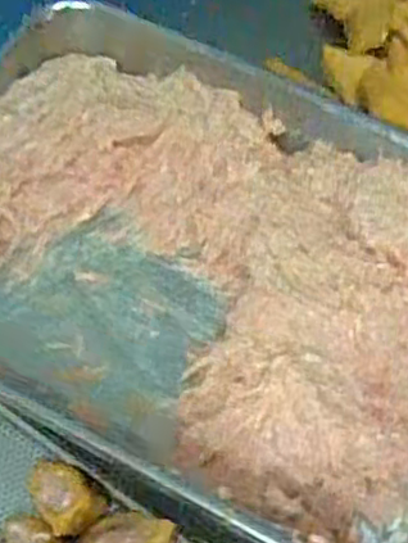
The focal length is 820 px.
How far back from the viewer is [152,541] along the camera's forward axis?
48.9 cm

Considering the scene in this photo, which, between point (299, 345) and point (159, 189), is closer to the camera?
point (299, 345)

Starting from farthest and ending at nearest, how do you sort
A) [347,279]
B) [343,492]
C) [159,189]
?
[159,189] → [347,279] → [343,492]

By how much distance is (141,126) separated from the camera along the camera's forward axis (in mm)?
676

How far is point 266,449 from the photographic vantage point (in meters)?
0.547

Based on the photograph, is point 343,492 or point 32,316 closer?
point 343,492

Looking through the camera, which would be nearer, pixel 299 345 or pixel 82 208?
pixel 299 345

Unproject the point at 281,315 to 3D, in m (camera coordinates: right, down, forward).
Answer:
(0.056, 0.032, 0.586)

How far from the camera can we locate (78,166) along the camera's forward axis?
676 millimetres

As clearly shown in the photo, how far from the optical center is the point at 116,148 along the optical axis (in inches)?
26.59

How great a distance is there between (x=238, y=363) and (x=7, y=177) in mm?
238

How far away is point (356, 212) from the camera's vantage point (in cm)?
62.3

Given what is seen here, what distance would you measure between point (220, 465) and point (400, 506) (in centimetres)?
12.8

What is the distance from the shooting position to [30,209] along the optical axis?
656mm

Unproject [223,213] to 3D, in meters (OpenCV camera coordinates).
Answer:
(0.016, -0.045, 0.643)

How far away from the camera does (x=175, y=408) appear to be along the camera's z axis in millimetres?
594

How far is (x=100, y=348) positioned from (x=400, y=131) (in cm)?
28.9

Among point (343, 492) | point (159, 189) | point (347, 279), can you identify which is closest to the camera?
point (343, 492)

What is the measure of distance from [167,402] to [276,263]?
13.1 cm

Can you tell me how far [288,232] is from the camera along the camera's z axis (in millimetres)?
628

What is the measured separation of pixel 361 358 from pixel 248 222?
13.4 cm

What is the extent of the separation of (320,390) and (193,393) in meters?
0.091

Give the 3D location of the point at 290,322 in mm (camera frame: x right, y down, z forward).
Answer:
(62, 37, 583)
